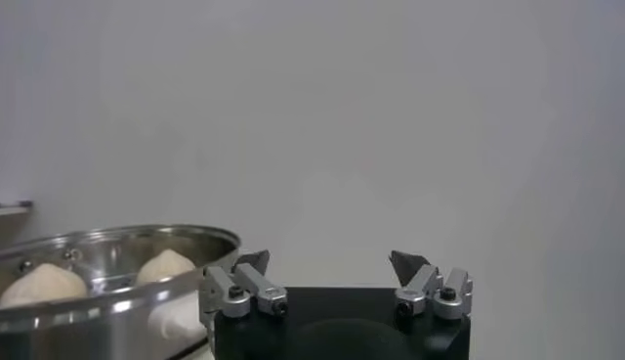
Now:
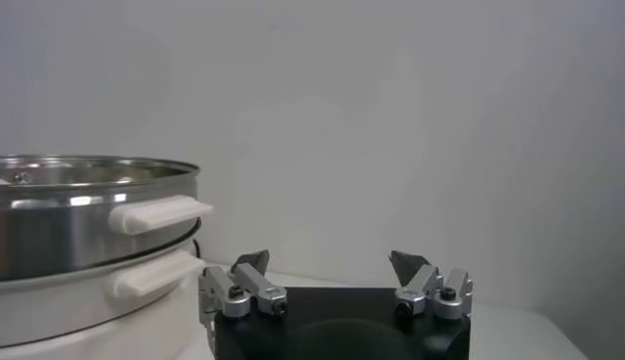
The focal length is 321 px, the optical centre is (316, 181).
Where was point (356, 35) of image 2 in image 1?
[393, 81]
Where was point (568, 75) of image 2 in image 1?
out of view
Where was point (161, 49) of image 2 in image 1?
[198, 109]
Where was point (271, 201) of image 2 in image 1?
[314, 256]
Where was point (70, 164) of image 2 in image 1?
[115, 237]
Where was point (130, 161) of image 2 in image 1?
[171, 229]
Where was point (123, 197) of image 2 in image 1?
[164, 294]
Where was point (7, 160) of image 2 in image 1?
[56, 240]
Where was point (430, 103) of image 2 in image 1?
[480, 145]
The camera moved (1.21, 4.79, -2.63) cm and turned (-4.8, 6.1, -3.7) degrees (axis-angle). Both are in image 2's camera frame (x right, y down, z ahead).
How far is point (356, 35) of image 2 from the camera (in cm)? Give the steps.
In image 1: (393, 81)
Lens distortion: small
With the camera's turn undone = (393, 81) rotated by (4.8, -6.1, 3.7) degrees = (367, 57)
Disparity in y = 57 - 35 = 22 px
Pixels from centre = 57 - 181 = -124 px
Depth = (focal length * move down - pixels from centre * move ahead) / disparity = (321 * 4.79 - (-124) * (-2.63)) / 22 = (1537.59 - 326.12) / 22 = 1211.47 / 22 = 55.1 cm
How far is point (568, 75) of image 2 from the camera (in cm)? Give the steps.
In image 1: out of view, so can't triangulate
Estimated depth ≈ 46.8 cm
